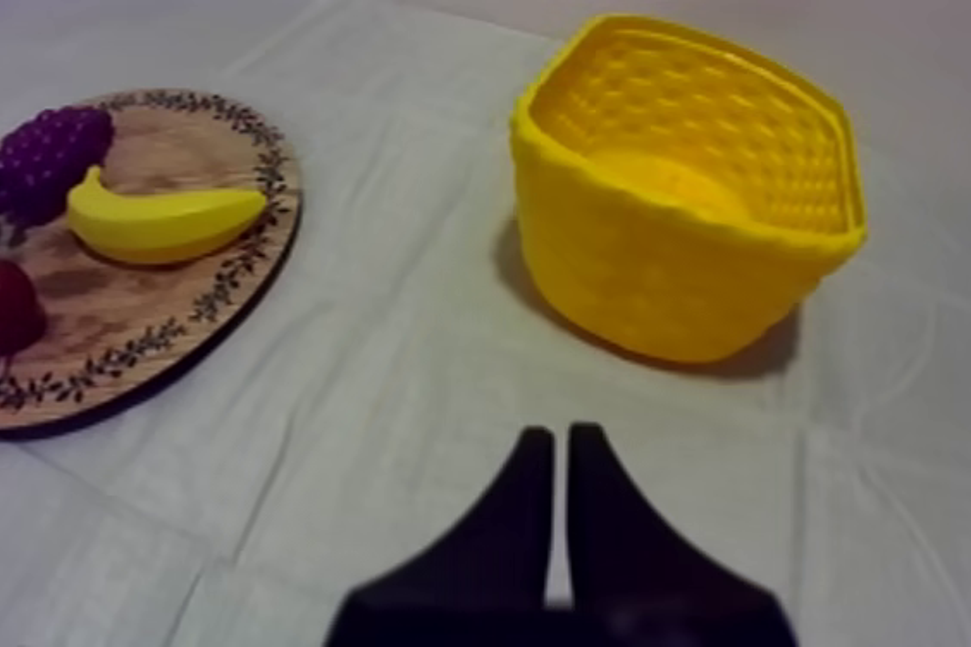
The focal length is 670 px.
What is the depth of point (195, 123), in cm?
39.7
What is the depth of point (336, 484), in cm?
26.8
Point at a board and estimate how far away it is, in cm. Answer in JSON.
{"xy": [179, 319], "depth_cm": 29.0}
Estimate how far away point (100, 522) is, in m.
0.222
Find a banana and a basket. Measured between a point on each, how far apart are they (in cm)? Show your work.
Banana: pixel (160, 221), depth ≈ 29.5 cm
Basket: pixel (679, 207), depth ≈ 27.3 cm
Gap in the image plane ≈ 26.0 cm
Depth gap = 29.5 - 27.3 = 2.2 cm
Straight-line distance = √(gap in the image plane² + depth gap²) = √(26.0² + 2.2²) = 26.1 cm
